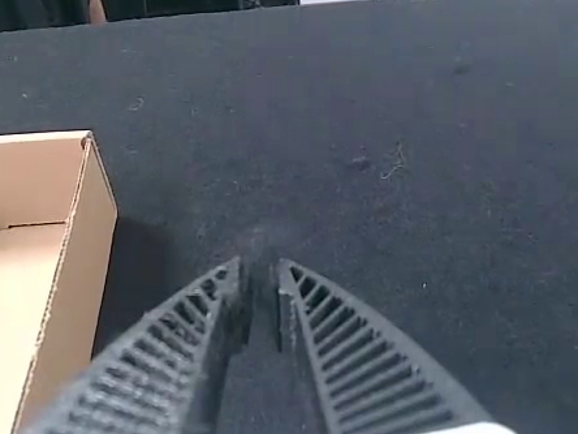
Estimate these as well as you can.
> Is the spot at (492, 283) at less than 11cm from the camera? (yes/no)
no
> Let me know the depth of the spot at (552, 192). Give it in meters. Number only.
0.275
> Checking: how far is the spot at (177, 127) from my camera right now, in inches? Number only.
12.7
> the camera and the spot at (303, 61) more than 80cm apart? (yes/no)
no
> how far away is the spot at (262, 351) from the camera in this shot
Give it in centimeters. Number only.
23.1
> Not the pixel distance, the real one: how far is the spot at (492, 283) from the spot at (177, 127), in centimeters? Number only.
18.0
